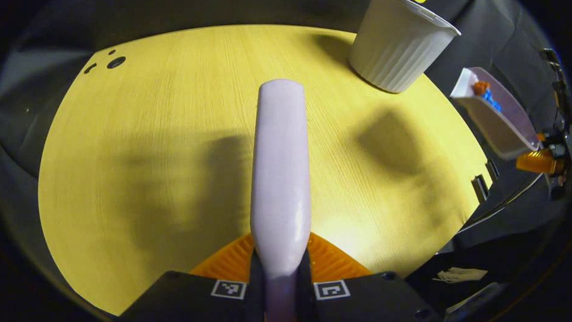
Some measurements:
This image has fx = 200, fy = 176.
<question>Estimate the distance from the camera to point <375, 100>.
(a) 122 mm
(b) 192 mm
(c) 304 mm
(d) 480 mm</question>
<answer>(c) 304 mm</answer>
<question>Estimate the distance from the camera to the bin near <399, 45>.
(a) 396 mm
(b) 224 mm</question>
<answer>(b) 224 mm</answer>
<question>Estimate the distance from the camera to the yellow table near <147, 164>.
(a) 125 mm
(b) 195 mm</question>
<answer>(b) 195 mm</answer>
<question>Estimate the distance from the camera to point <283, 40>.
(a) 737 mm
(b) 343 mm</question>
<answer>(b) 343 mm</answer>
